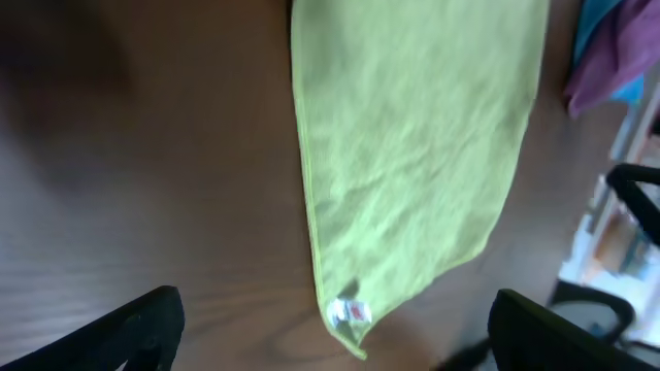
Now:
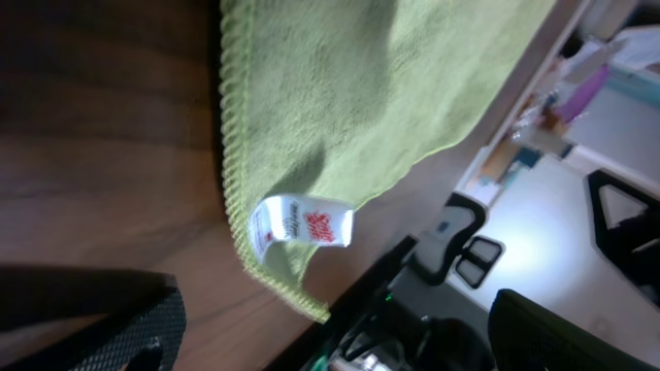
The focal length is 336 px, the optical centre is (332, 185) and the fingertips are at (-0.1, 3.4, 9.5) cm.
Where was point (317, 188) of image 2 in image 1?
[359, 296]
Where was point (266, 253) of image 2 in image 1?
[335, 325]
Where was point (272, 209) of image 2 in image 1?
[336, 305]
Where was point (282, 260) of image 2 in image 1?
[347, 330]
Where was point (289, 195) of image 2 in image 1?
[343, 300]
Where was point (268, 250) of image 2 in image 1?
[336, 325]
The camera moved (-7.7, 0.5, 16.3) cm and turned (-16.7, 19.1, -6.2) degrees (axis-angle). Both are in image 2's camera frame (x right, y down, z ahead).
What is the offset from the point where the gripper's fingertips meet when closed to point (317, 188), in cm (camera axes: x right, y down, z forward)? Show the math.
Same point in image 1: (359, 296)
Lens distortion: small
Corrected for the turn = (359, 296) rotated by (16.7, -19.1, 6.2) degrees = (239, 192)
Disparity in x = 239 - 317 = -78 px
Pixels from centre = 239 - 332 = -93 px
Depth = (focal length · move right - pixels from centre · move ahead) / disparity = (336 · (-7.7) - (-93) · 16.3) / (-78) = (-2587.2 - (-1515.9)) / (-78) = -1071.3 / (-78) = 13.7 cm
Right of the camera = (x - centre x) · depth / focal length = (317 - 332) · 13.7 / 336 = -0.6 cm
Down from the camera = (y - centre y) · depth / focal length = (188 - 185) · 13.7 / 336 = 0.1 cm
Offset = (right, down, depth) - fingertips = (-0.6, 0.1, 13.7) - (-0.1, 3.4, 9.5) = (-0.5, -3.3, 4.2) cm
If I closed now, would that point be between the fingertips? no
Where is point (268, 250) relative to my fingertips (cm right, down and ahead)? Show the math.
Same point in image 1: (336, 325)
Lens distortion: small
Corrected for the turn = (336, 325) rotated by (16.7, -19.1, 6.2) degrees = (214, 217)
Disparity in x = 214 - 268 = -54 px
Pixels from centre = 214 - 332 = -118 px
Depth = (focal length · move right - pixels from centre · move ahead) / disparity = (336 · (-7.7) - (-118) · 16.3) / (-54) = (-2587.2 - (-1923.4)) / (-54) = -663.8 / (-54) = 12.3 cm
Right of the camera = (x - centre x) · depth / focal length = (268 - 332) · 12.3 / 336 = -2.3 cm
Down from the camera = (y - centre y) · depth / focal length = (250 - 185) · 12.3 / 336 = 2.4 cm
Offset = (right, down, depth) - fingertips = (-2.3, 2.4, 12.3) - (-0.1, 3.4, 9.5) = (-2.2, -1.0, 2.8) cm
If I closed now, would that point be between the fingertips? no
